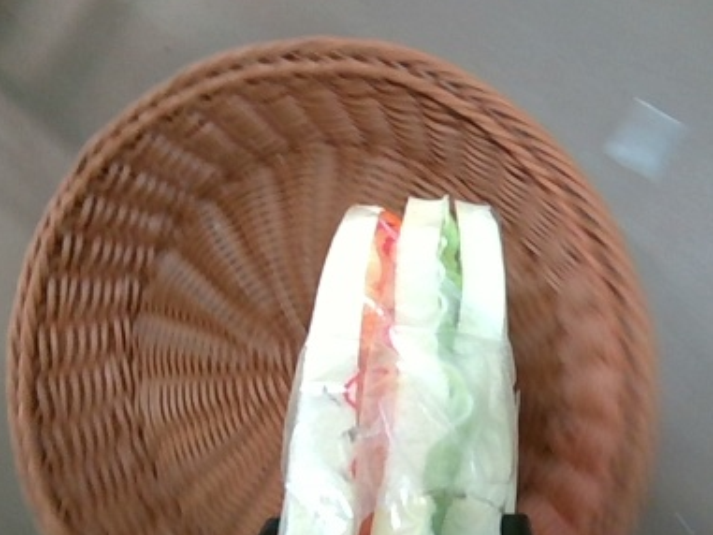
The distance from the camera to pixel 708,487 is 0.309 metres.
Measured from the camera, pixel 455,98 is 0.291 metres away.
The camera sees pixel 683,470 at a depth of 0.313 metres.
From the lens, pixel 276,436 is about 0.357 metres away.
Looking at pixel 227,253 and pixel 543,186, the one further back is pixel 227,253.
The Euclidean distance from pixel 683,470 to pixel 455,98 measures 0.195 metres.
From the viewpoint of this photo, pixel 581,498 is 0.282 metres away.
Taking depth into account, pixel 276,436 and pixel 543,186 are 0.178 metres apart.
